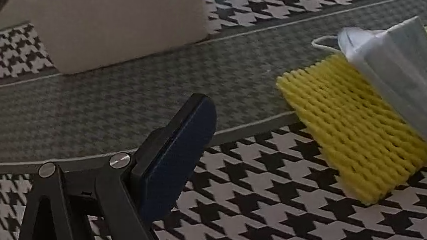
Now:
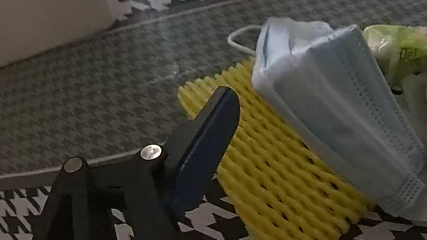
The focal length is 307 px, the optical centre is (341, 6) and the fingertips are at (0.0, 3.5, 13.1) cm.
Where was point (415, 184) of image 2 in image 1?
out of view
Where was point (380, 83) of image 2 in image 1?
out of view
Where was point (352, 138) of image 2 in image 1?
[417, 91]
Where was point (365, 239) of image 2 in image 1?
out of view
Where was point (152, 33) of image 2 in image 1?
[243, 43]
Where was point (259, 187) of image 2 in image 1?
[347, 139]
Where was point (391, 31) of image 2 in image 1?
out of view
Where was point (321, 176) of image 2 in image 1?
[393, 131]
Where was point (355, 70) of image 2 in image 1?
[418, 46]
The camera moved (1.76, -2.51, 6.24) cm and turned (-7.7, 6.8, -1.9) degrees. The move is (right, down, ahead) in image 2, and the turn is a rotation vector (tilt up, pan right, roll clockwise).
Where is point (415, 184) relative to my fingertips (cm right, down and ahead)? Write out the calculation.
In image 1: out of view, so can't triangulate
Depth by eye ≈ 11.5 cm
Right of the camera ≈ 3.2 cm
Down from the camera ≈ 7.8 cm
From the fingertips = (right, down, depth) - fingertips = (3.2, 7.8, 11.5) - (0.0, 3.5, 13.1) = (3.2, 4.3, -1.6) cm
Is that point where the fingertips would close? no
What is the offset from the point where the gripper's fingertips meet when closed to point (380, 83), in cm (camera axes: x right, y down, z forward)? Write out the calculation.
In image 1: out of view, so can't triangulate
Depth by eye ≈ 12.7 cm
Right of the camera = (x - centre x) × depth / focal length = (380 - 341) × 12.7 / 307 = 1.6 cm
Down from the camera = (y - centre y) × depth / focal length = (83 - 6) × 12.7 / 307 = 3.2 cm
From the fingertips = (right, down, depth) - fingertips = (1.6, 3.2, 12.7) - (0.0, 3.5, 13.1) = (1.6, -0.3, -0.4) cm
Is that point where the fingertips would close? yes
